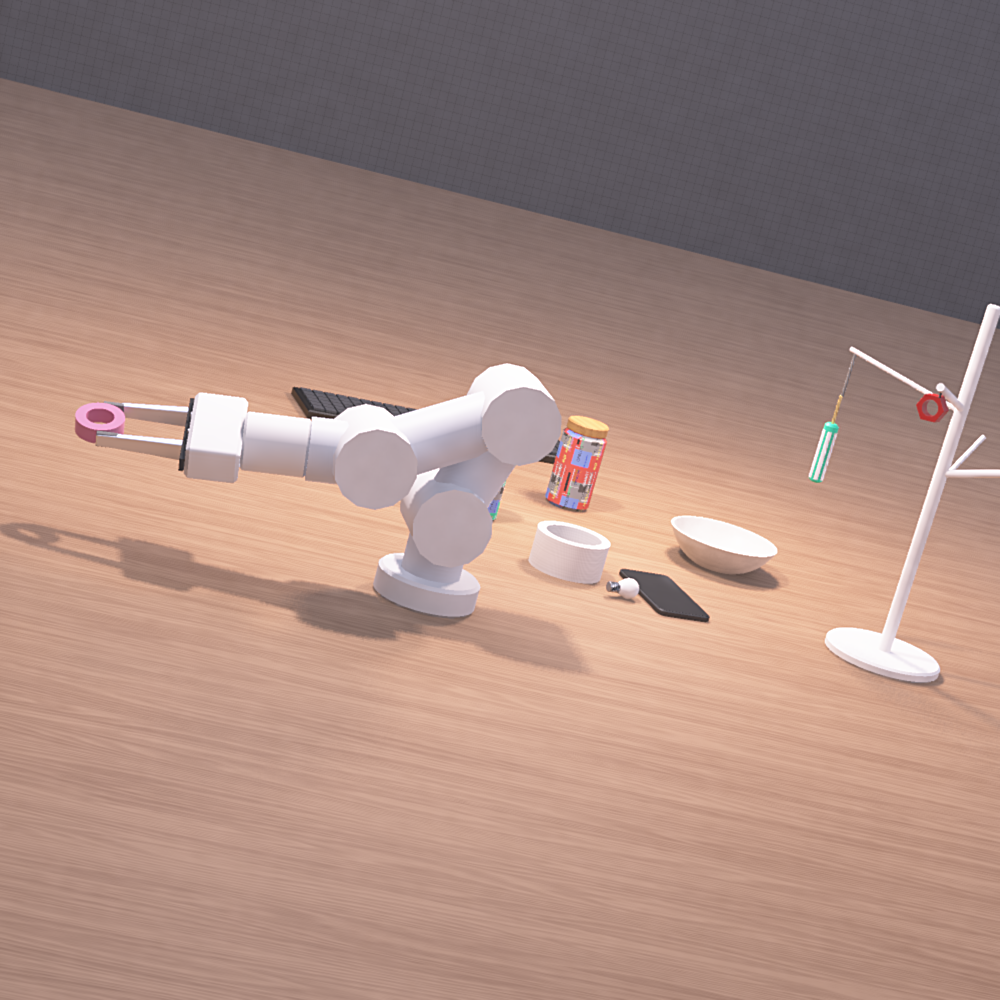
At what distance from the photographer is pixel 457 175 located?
242.71 inches

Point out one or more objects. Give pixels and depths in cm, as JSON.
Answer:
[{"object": "screwdriver", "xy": [824, 448], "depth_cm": 297.0}]

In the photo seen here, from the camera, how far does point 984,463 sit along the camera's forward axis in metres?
4.444

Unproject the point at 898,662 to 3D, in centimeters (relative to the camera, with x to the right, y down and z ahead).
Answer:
(50.7, 20.7, 292.5)

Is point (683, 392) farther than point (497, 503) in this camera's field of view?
Yes

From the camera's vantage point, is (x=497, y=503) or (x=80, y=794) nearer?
(x=80, y=794)

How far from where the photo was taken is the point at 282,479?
304.3 centimetres

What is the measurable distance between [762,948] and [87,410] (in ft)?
3.338

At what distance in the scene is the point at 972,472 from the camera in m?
2.875

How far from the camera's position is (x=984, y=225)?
6322 mm

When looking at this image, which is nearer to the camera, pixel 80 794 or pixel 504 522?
pixel 80 794

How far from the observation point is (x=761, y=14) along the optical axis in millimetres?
6111

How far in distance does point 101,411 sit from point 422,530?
0.386 meters

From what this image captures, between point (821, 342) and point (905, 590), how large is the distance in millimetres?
2477

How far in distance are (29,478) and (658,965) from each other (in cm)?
116.3

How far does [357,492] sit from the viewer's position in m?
2.561

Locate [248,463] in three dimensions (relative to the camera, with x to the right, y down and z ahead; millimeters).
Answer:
(-281, -41, 2568)

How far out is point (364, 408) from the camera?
2624mm
